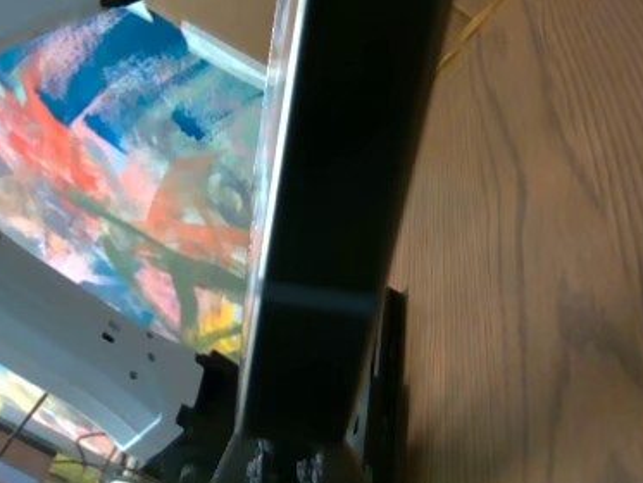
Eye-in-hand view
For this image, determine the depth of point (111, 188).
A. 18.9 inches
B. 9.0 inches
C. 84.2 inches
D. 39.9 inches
D. 39.9 inches

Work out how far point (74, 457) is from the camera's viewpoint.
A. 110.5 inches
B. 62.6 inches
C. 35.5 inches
B. 62.6 inches

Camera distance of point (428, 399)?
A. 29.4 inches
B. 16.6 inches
B. 16.6 inches

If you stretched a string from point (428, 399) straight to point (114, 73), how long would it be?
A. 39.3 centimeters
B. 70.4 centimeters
B. 70.4 centimeters

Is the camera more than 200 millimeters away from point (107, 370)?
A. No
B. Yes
B. Yes

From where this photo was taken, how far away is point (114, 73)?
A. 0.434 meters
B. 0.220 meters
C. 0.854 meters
C. 0.854 meters

